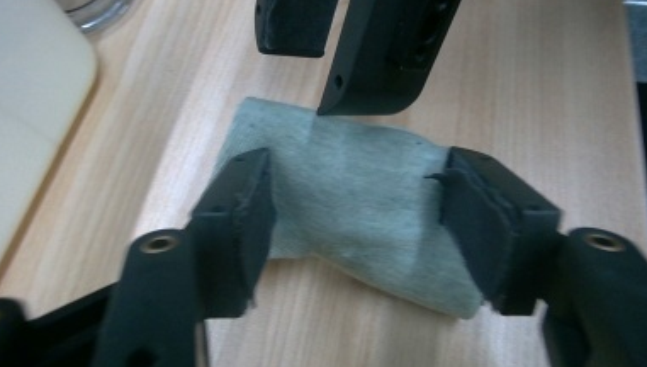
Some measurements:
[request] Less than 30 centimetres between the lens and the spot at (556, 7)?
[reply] yes
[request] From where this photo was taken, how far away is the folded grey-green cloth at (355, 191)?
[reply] 10.7 centimetres
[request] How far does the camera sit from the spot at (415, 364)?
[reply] 11.0 centimetres
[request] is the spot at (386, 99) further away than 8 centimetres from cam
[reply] yes
